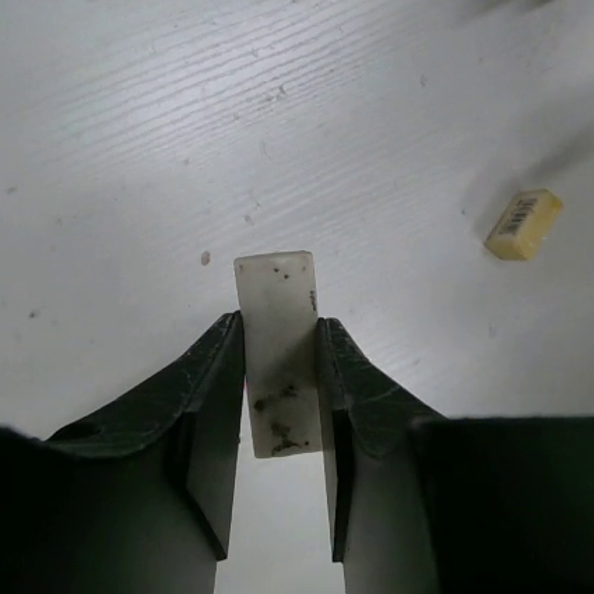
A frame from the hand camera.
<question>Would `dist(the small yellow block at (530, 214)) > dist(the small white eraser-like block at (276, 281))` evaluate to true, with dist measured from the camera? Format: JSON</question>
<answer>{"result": "yes"}</answer>
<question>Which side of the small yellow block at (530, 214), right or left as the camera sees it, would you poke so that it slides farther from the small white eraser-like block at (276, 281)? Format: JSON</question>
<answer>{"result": "left"}</answer>
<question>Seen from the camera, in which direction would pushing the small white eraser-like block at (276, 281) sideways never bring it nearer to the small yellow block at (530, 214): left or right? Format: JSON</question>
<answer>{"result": "left"}</answer>
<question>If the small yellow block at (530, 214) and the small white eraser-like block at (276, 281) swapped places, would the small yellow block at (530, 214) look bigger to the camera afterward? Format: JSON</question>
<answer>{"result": "yes"}</answer>
